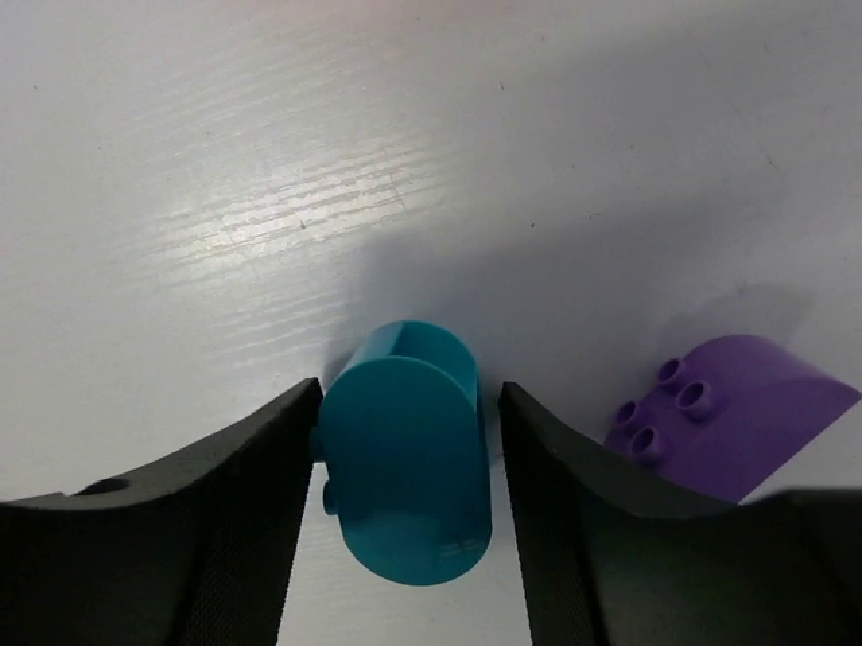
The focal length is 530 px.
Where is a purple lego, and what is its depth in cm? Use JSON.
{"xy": [734, 411], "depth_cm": 11.1}
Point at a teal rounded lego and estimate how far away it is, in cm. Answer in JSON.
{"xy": [406, 463], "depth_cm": 11.6}
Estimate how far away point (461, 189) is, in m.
0.136
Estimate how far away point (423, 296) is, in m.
0.145
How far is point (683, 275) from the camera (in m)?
0.136
